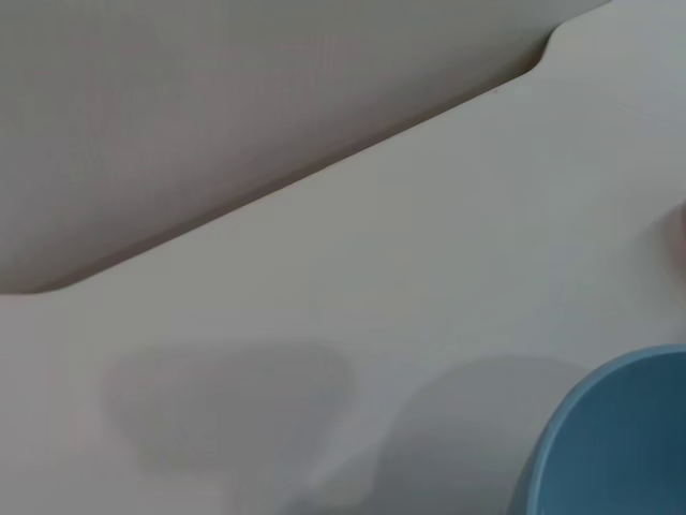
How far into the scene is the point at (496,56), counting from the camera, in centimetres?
Roughly 41.9 centimetres.
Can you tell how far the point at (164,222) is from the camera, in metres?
Roughly 0.346 metres.
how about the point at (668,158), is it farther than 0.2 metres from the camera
Yes.
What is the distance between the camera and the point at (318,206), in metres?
Roughly 0.343 metres.
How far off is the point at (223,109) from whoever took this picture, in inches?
Roughly 12.2 inches.
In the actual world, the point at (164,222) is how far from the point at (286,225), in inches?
Roughly 2.6 inches.
